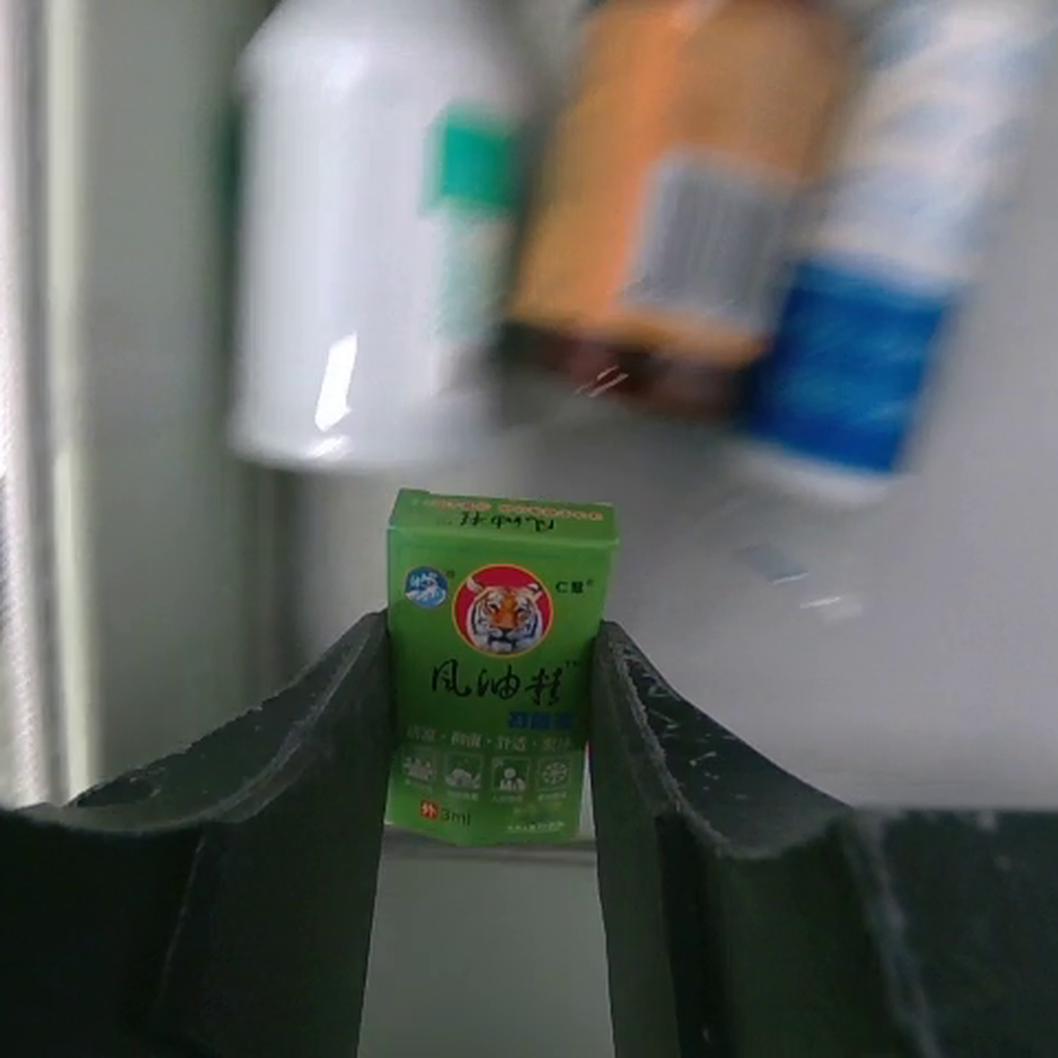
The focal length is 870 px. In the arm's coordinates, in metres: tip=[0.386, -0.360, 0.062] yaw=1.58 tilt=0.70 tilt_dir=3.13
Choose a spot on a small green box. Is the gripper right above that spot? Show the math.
Small green box: at (499, 583)
Where the gripper would land: (498, 637)
Gap right in the image ≈ 0.000 m
Gap up in the image ≈ 0.015 m
Image right, in the arm's axes = (cos(yaw), sin(yaw)) = (cos(1.58), sin(1.58)) = (-0.009, 1.000)
Image up, in the arm's axes = (-sin(yaw), cos(yaw)) = (-1.000, -0.009)
Move = gap right * image right + gap up * image up = 0.000 * (-0.009, 1.000) + 0.015 * (-1.000, -0.009) = (-0.015, 0.000) m
Goal = tip + move = (0.386, -0.360) + (-0.015, 0.000) = (0.371, -0.360) m
Distance to move = sqrt((-0.015)^2 + 0.000^2) = 0.015 m
Lined up (within 0.02 m)? 0.015 < 0.02, so yes
